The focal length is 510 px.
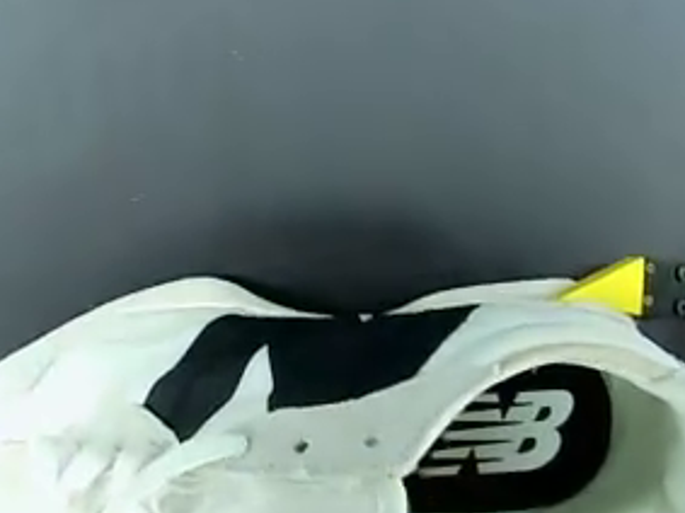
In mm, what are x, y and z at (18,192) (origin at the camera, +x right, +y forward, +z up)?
(-138, 190, 33)

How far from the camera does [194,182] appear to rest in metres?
0.198

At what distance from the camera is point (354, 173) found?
20.4cm

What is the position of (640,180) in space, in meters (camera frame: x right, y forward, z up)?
(0.147, 0.218, 0.042)

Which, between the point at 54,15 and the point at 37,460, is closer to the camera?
the point at 37,460

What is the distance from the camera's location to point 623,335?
13.9cm

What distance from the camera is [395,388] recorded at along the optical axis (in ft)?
0.392

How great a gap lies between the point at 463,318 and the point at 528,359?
23mm

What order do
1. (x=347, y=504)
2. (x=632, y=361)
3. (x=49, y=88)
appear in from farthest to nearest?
(x=49, y=88) → (x=632, y=361) → (x=347, y=504)

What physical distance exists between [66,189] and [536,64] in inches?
8.45

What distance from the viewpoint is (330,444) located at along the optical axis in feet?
0.332

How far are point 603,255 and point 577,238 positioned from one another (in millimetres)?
17

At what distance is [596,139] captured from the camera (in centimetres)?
21.6

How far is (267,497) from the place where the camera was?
0.095 metres

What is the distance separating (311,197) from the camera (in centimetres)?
20.2

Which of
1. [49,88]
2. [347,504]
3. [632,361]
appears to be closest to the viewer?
[347,504]

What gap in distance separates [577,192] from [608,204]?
0.019 metres

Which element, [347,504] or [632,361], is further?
[632,361]

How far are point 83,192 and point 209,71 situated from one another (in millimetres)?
73

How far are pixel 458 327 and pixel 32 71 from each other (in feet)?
0.673

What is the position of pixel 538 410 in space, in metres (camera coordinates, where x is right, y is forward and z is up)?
(0.074, 0.172, -0.052)

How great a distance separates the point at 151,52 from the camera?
0.197m
